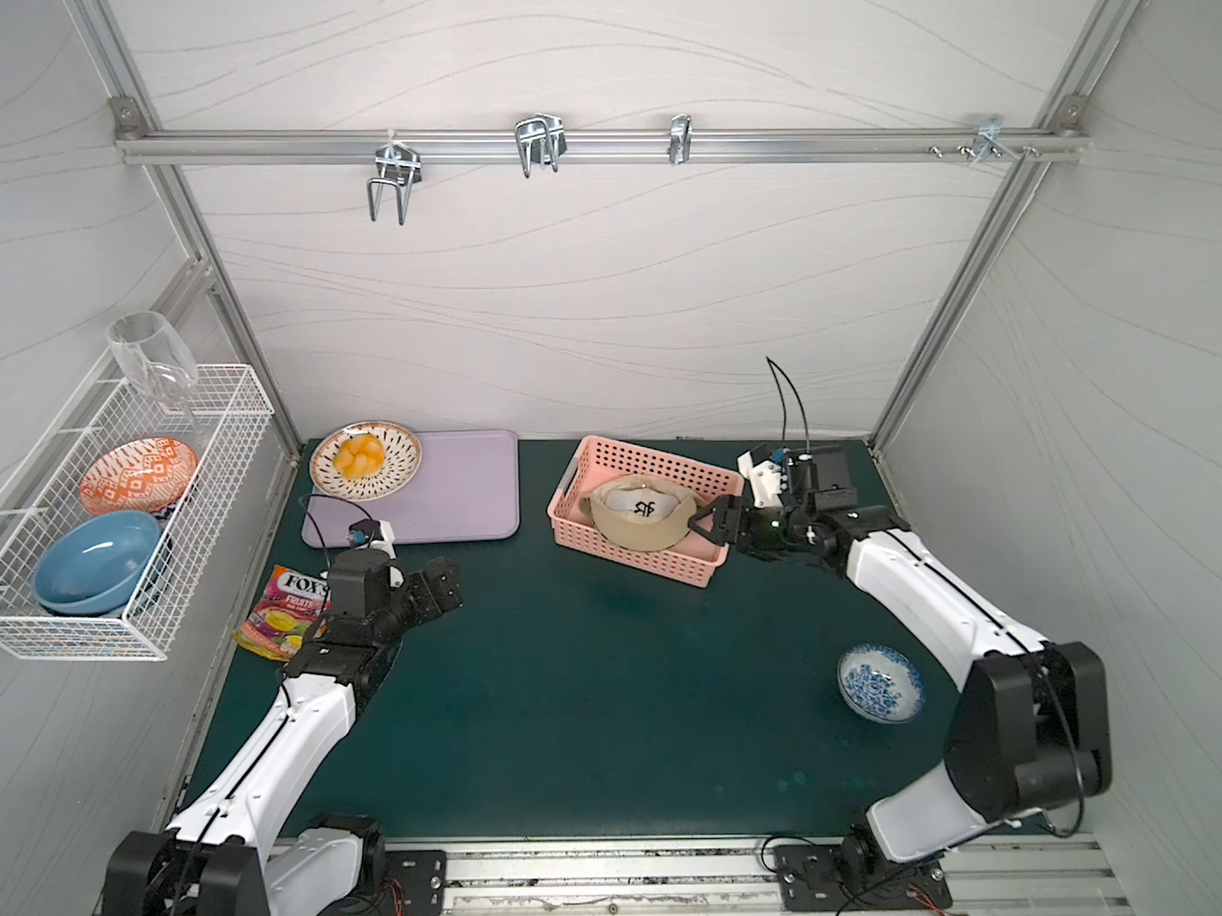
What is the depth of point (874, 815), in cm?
65.7
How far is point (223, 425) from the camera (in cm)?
70.4
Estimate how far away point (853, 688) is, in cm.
90.3
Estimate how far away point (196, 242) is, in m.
0.908
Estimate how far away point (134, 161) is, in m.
0.796
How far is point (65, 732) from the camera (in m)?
0.694
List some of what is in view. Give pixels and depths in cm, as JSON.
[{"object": "right base cable", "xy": [778, 832], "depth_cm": 77.8}, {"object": "metal double hook", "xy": [400, 165], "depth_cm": 79.8}, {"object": "metal hook", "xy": [549, 138], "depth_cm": 76.8}, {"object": "metal bracket hook", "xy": [989, 135], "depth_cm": 77.9}, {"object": "small metal hook", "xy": [678, 148], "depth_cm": 79.4}, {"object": "orange patterned bowl", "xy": [150, 474], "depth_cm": 72.7}]
